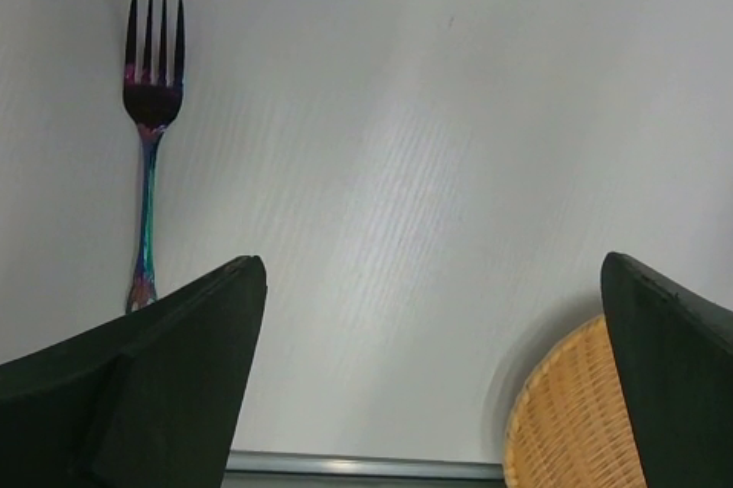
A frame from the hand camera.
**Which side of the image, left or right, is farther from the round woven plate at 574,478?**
left

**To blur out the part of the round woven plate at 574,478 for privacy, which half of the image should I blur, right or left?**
right

